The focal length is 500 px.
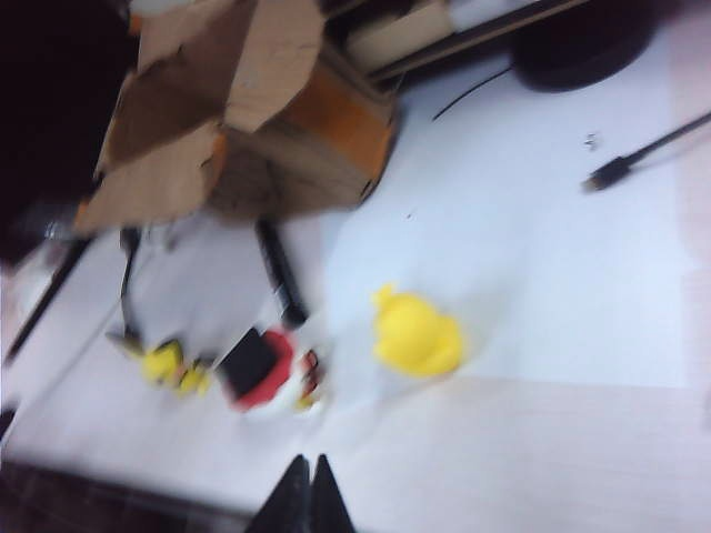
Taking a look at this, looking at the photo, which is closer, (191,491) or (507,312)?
(507,312)

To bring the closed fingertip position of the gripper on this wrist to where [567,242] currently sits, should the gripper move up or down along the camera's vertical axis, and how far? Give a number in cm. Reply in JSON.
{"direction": "up", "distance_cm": 5.0}

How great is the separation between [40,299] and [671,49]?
75.2 centimetres

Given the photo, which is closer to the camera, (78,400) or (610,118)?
(610,118)

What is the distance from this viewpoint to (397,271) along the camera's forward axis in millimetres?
354

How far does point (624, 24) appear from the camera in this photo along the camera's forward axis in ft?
1.131

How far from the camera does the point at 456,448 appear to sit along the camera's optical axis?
0.257 metres

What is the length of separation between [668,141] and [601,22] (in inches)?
4.89

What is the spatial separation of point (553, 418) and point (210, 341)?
0.942ft

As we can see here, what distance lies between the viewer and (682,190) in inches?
10.70

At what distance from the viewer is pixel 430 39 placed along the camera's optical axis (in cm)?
42.1

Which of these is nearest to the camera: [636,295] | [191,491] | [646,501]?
[646,501]

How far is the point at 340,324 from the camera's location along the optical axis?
0.354 metres

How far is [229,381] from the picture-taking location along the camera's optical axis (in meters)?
0.298

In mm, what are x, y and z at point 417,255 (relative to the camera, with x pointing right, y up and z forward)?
(39, 6, 352)

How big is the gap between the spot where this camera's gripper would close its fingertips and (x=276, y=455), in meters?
0.240

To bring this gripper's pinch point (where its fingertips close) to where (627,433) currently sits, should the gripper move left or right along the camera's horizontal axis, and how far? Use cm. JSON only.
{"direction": "right", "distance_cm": 12.4}

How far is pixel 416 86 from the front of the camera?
0.486 m

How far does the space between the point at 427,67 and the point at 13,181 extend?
19.70 inches

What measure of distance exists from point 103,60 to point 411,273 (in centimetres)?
44.0

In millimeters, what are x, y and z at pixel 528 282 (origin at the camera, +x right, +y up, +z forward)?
(96, -10, 291)

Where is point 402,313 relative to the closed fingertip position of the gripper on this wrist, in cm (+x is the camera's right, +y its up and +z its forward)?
(3.0, 1.2, 16.6)

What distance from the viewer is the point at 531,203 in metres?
0.324

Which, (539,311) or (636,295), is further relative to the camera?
(539,311)

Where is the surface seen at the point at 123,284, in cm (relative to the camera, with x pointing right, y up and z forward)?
(-27.0, -2.3, 57.5)

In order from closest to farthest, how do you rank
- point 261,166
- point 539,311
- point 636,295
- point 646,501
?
1. point 646,501
2. point 636,295
3. point 539,311
4. point 261,166

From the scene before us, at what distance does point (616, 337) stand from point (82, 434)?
43.7cm
